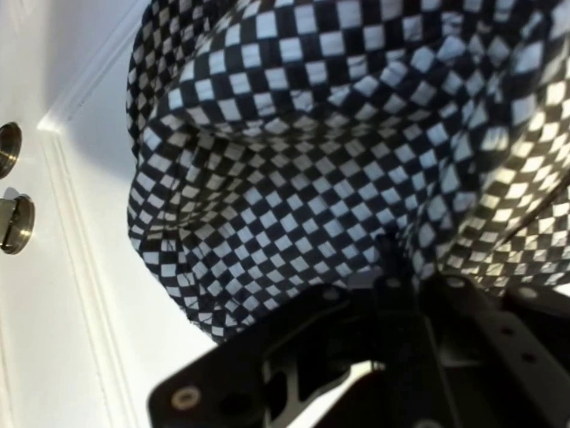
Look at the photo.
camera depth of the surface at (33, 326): 17.6 inches
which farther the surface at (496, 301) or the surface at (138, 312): the surface at (138, 312)
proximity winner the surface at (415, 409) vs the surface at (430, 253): the surface at (415, 409)
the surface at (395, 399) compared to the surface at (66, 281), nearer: the surface at (395, 399)
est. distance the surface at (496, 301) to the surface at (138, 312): 12.7 inches
